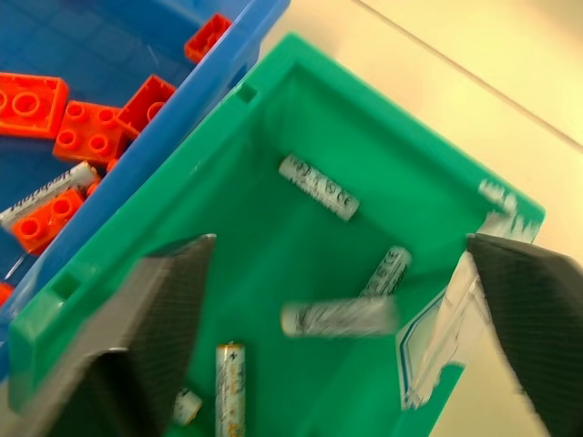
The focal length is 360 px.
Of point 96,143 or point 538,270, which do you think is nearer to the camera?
point 538,270

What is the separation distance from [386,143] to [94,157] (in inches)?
5.66

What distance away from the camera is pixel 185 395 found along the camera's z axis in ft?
0.551

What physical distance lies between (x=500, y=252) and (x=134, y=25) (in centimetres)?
23.4

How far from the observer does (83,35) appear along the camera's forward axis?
21.1 cm

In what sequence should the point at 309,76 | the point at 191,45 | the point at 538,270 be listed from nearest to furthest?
the point at 538,270 → the point at 309,76 → the point at 191,45

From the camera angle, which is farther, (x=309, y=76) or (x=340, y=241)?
(x=340, y=241)

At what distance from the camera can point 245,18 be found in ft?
0.548

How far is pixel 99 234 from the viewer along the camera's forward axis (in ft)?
0.376

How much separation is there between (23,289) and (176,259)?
76mm

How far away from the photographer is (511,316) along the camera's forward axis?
80 millimetres

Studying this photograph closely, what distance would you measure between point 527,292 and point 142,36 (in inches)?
9.28

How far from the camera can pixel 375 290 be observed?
0.634 feet

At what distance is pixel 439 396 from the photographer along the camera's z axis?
128 millimetres

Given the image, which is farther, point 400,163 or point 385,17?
point 385,17

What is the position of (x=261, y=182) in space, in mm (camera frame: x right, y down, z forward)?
(-15, -20, 207)

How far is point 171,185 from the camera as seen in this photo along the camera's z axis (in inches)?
4.88

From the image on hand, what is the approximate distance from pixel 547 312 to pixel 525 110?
0.238 meters

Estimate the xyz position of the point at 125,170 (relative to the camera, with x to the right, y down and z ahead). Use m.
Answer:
(-0.059, -0.017, 0.131)

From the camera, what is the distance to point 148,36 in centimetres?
21.8

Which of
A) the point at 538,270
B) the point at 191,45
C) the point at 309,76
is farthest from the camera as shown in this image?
the point at 191,45

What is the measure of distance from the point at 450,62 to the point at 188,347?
10.25 inches

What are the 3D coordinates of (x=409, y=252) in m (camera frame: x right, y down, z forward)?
(0.070, 0.020, 0.206)
